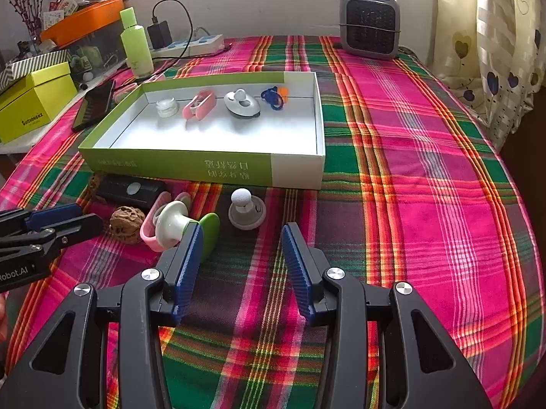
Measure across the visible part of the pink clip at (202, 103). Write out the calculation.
Physical span ≈ 4.5 cm
Edges: (187, 119), (213, 92)
Span in pixels = sqrt((213 - 187)^2 + (119 - 92)^2) = 37 px
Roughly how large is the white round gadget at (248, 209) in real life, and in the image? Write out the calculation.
Physical span ≈ 2.5 cm
Edges: (230, 206), (266, 213)
Span in pixels = sqrt((266 - 230)^2 + (213 - 206)^2) = 37 px
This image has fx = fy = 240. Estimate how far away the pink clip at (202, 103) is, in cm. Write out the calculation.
Distance = focal length * physical span / span in pixels = 240 * 4.5 / 37 = 29.2 cm
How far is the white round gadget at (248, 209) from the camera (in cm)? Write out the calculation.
Distance = focal length * physical span / span in pixels = 240 * 2.5 / 37 = 16.2 cm
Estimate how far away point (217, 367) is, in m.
0.10
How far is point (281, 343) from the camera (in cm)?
10.4
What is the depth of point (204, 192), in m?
0.19
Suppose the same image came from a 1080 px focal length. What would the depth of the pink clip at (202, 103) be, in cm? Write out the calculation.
Distance = focal length * physical span / span in pixels = 1080 * 4.5 / 37 = 131.4 cm
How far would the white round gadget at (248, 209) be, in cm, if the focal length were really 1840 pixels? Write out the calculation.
Distance = focal length * physical span / span in pixels = 1840 * 2.5 / 37 = 124.3 cm
